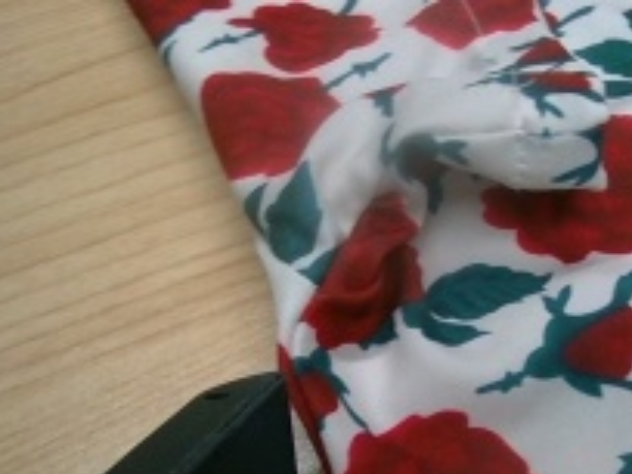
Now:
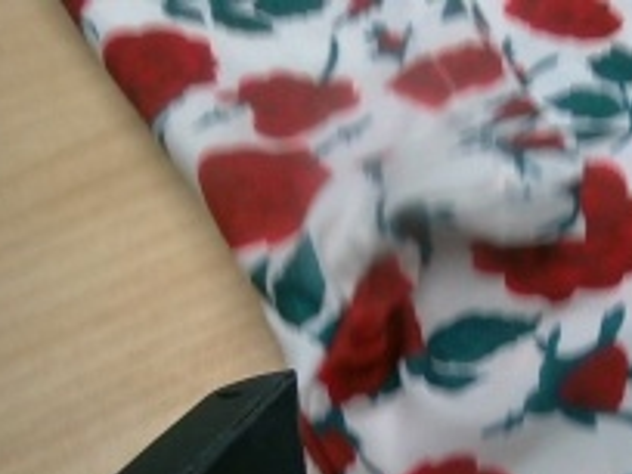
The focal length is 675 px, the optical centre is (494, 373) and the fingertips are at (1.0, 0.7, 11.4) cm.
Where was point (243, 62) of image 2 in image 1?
out of view
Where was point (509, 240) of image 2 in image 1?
[523, 180]
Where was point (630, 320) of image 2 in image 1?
out of view
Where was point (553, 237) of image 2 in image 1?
[570, 181]
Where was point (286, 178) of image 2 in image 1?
[293, 108]
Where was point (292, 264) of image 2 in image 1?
[288, 194]
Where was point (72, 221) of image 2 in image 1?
[71, 142]
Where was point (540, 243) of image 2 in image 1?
[555, 186]
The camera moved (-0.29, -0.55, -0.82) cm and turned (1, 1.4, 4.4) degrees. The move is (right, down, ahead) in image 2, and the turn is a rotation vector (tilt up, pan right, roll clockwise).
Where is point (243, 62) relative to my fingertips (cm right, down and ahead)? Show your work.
Match in image 1: out of view, so can't triangulate
Depth by eye ≈ 16.5 cm
Right of the camera = (x - centre x) * depth / focal length = (243 - 494) * 16.5 / 675 = -6.1 cm
Down from the camera = (y - centre y) * depth / focal length = (62 - 373) * 16.5 / 675 = -7.6 cm
From the fingertips = (right, down, depth) - fingertips = (-6.1, -7.6, 16.5) - (1.0, 0.7, 11.4) = (-7.1, -8.3, 5.1) cm
Would the fingertips close on that exact spot? no
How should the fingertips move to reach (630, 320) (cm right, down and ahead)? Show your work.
Match in image 1: out of view, so can't triangulate
Depth by eye ≈ 13.2 cm
Right of the camera = (x - centre x) * depth / focal length = (630 - 494) * 13.2 / 675 = 2.7 cm
Down from the camera = (y - centre y) * depth / focal length = (320 - 373) * 13.2 / 675 = -1.0 cm
From the fingertips = (right, down, depth) - fingertips = (2.7, -1.0, 13.2) - (1.0, 0.7, 11.4) = (1.7, -1.7, 1.8) cm
Would the fingertips close on that exact spot? no
